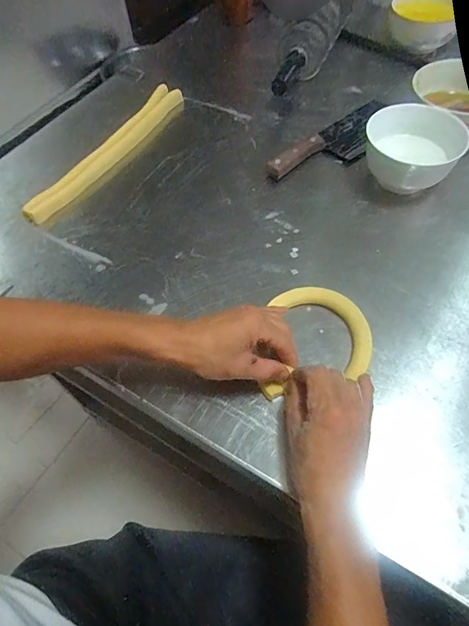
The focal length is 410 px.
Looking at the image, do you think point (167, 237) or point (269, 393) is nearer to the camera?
point (269, 393)

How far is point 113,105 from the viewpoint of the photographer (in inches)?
33.53

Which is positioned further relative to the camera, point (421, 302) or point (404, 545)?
point (421, 302)

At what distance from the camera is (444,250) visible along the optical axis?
58.5 cm

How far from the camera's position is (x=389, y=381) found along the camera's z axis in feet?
1.532

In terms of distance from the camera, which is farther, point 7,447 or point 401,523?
point 7,447

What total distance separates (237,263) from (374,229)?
8.53 inches

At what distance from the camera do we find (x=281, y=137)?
762mm

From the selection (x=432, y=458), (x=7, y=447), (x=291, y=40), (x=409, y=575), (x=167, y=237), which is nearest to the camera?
(x=409, y=575)

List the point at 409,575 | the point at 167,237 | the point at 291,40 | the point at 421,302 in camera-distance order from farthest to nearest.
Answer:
the point at 291,40, the point at 167,237, the point at 421,302, the point at 409,575

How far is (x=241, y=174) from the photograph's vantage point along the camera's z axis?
691 mm

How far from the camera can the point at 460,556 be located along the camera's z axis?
1.208ft

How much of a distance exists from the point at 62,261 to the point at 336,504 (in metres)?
0.478

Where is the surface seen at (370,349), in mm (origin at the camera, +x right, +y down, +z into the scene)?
(157, 42, 471)

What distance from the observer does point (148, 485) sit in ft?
3.789

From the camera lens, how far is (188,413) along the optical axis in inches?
17.83

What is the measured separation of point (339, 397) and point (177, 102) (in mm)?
686

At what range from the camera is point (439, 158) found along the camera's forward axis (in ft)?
1.920

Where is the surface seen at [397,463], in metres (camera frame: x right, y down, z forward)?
(0.170, 0.156, 0.419)

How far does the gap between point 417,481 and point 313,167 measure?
51.1 cm

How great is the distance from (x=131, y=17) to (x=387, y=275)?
1772mm

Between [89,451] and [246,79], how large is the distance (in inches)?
43.67

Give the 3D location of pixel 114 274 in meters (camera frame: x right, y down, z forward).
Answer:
(-0.169, -0.054, 0.574)
